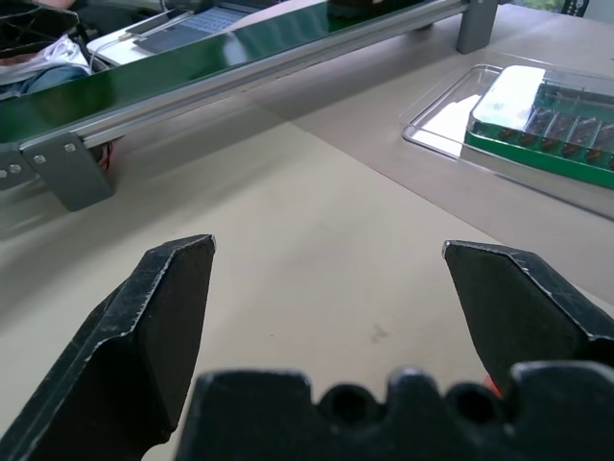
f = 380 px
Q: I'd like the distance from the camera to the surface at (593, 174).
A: about 0.270 m
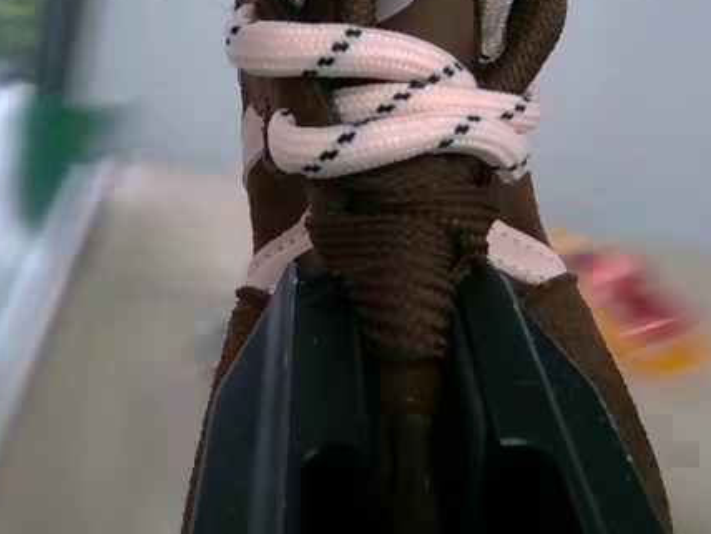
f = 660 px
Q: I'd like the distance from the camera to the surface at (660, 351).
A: about 0.593 m
